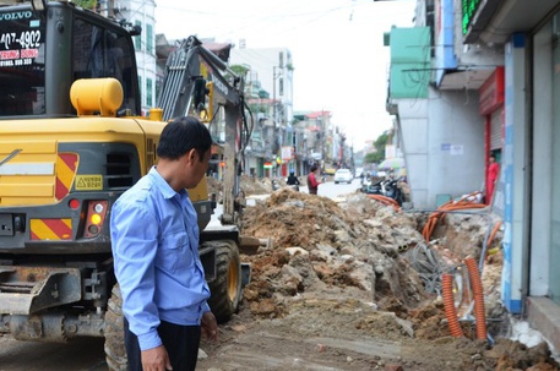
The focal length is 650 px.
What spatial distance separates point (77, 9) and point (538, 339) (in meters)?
5.62

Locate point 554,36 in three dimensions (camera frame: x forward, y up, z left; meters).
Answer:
(7.09, 1.60, -2.95)

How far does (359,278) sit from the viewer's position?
11085 millimetres

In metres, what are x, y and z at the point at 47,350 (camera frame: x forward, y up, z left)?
(6.59, -1.71, 2.41)

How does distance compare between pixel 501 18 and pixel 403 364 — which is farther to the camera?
pixel 501 18

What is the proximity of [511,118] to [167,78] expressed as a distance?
13.3ft

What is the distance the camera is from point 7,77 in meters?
5.97

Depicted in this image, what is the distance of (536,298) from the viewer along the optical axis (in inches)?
290

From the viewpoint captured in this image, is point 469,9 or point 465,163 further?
point 465,163

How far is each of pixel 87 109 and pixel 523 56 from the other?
496cm

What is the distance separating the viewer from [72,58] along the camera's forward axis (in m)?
5.91

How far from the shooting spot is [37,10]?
5.79 m

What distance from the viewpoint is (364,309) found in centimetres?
824

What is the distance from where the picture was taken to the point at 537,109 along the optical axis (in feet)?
24.5

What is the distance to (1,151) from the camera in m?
5.28

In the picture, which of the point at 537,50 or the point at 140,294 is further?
the point at 537,50

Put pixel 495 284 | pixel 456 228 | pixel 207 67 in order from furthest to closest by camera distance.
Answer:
pixel 456 228, pixel 495 284, pixel 207 67

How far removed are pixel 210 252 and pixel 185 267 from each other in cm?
395

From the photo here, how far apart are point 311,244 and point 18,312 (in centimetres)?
806

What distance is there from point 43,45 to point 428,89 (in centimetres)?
1992

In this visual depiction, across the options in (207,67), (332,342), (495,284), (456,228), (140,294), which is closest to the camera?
(140,294)

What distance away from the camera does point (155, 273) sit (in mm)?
2976

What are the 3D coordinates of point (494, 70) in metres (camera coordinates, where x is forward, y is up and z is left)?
(17.24, 3.01, -5.63)
